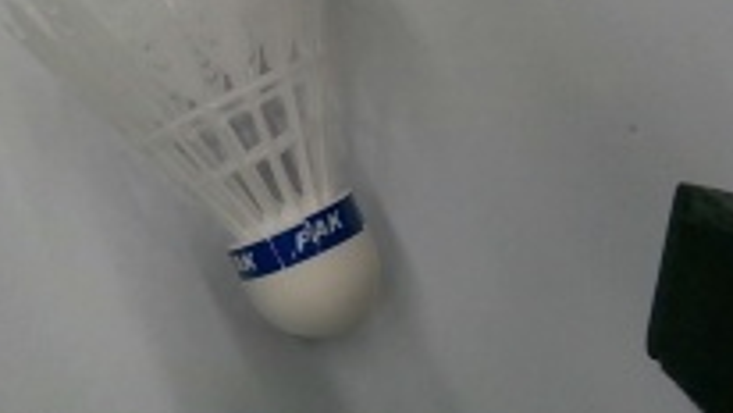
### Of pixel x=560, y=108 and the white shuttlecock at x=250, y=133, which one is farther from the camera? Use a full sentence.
Of the pair the white shuttlecock at x=250, y=133 and pixel x=560, y=108, the one farther out is pixel x=560, y=108.

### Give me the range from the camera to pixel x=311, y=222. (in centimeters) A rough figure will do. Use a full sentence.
Looking through the camera, pixel x=311, y=222 is about 14 centimeters away.

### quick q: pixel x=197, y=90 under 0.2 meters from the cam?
yes

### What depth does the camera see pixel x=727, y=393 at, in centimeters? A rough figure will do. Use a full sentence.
Pixel x=727, y=393 lies at roughly 9 centimeters from the camera.

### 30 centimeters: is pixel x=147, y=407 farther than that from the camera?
no

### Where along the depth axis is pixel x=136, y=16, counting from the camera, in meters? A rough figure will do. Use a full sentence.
From the lens, pixel x=136, y=16 is about 0.12 meters away.

